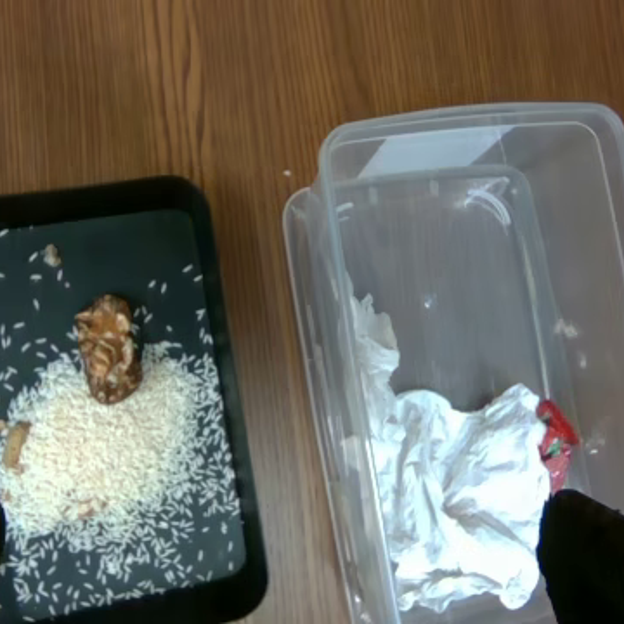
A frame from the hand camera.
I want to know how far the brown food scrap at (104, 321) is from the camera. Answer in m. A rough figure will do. 0.36
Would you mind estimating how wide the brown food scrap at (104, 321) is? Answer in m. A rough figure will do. 0.03
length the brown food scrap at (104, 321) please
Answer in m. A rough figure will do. 0.07
